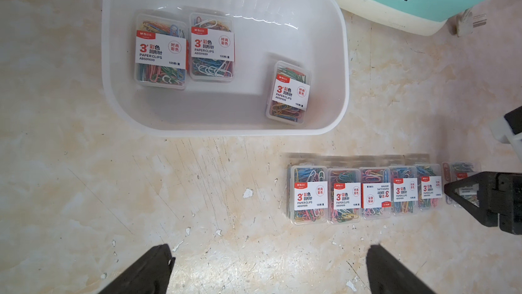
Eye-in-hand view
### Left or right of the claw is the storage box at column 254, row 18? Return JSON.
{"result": "left"}

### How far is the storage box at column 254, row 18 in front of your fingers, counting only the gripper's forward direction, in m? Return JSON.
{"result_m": 0.252}

